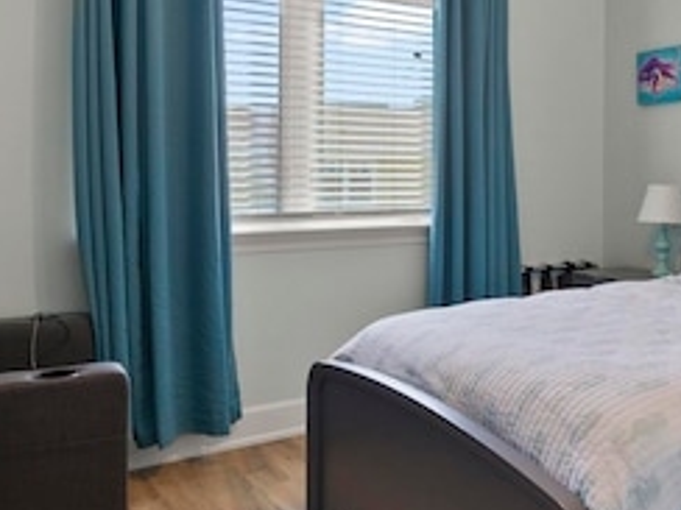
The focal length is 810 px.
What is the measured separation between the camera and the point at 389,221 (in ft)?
12.7

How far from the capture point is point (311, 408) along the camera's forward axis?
2.71m

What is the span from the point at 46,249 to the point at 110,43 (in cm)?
78

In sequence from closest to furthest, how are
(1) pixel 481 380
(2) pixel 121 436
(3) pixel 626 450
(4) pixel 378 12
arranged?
(3) pixel 626 450
(1) pixel 481 380
(2) pixel 121 436
(4) pixel 378 12

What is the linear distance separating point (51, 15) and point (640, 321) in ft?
7.73

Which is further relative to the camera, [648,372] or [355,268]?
[355,268]

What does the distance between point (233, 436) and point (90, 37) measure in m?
1.67

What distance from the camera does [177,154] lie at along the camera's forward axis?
11.0 ft

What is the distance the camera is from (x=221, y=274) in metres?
3.36

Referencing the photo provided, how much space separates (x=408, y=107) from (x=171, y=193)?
1171mm

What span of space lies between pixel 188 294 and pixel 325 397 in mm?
975

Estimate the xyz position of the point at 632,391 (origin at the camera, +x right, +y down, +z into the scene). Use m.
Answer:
(0.64, 0.30, 1.72)

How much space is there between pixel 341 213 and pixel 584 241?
1.41 meters

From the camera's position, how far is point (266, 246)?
143 inches

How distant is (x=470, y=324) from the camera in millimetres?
2402

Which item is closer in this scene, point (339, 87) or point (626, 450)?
point (626, 450)

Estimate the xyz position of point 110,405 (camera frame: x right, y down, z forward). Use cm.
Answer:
(-57, 38, 242)

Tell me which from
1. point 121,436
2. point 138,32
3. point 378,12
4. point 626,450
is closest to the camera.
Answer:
point 626,450

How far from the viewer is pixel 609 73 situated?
13.7ft

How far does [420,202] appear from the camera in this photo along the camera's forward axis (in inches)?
155

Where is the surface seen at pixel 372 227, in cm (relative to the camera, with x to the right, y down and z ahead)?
(17, -14, 379)

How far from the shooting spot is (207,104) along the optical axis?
129 inches

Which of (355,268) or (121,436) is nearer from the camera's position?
(121,436)
